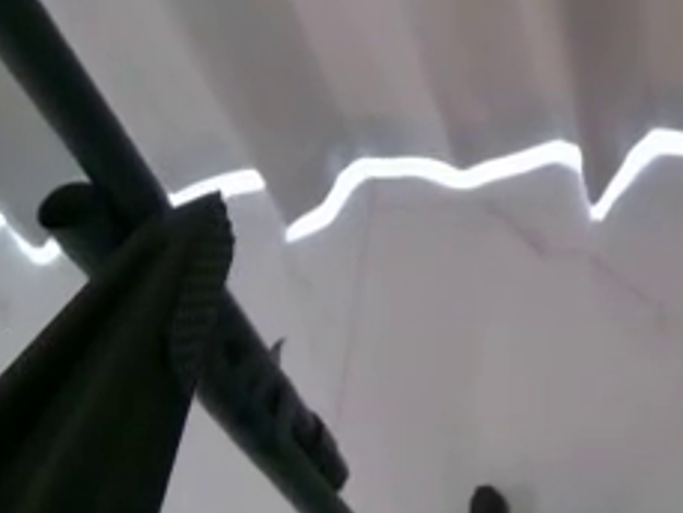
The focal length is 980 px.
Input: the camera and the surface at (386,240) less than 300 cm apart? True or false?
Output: True
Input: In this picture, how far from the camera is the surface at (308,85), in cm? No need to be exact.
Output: 120
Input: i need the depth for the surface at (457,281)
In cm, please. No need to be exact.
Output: 120
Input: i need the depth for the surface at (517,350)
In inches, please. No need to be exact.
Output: 44
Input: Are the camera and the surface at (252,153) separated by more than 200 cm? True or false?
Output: False
